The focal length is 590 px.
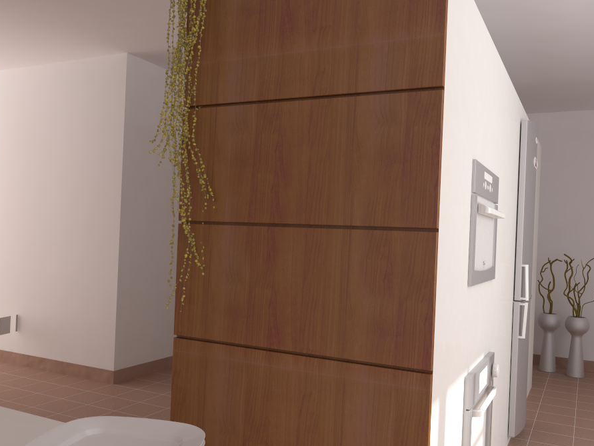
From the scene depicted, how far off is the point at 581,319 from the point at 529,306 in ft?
6.79

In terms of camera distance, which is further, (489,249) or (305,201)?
(489,249)

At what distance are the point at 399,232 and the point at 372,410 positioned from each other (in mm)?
527

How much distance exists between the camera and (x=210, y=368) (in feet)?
6.50

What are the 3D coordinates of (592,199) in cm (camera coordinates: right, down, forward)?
(283, -22, 574)

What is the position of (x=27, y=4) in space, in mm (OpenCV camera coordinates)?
(-1628, -1318, 3549)

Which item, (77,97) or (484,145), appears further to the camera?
(77,97)

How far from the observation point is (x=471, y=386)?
2.12 meters

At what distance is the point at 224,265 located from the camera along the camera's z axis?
77.6 inches

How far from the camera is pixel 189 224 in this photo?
2.01 m

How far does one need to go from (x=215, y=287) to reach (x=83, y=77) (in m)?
3.31

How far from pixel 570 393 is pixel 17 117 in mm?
5091

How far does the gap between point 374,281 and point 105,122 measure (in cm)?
340

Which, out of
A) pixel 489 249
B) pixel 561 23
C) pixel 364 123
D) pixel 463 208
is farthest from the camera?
pixel 561 23

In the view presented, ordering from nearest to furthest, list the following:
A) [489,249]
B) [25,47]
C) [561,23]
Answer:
1. [489,249]
2. [561,23]
3. [25,47]

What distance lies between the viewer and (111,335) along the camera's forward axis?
442cm

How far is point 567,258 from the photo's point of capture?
229 inches

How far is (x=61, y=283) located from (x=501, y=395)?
3365 millimetres

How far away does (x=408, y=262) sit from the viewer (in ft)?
5.57

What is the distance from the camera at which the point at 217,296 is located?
1979 mm

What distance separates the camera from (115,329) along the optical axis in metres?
4.40

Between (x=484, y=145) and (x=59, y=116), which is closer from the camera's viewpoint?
(x=484, y=145)

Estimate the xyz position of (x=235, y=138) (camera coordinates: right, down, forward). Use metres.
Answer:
(-0.20, -0.28, 1.97)
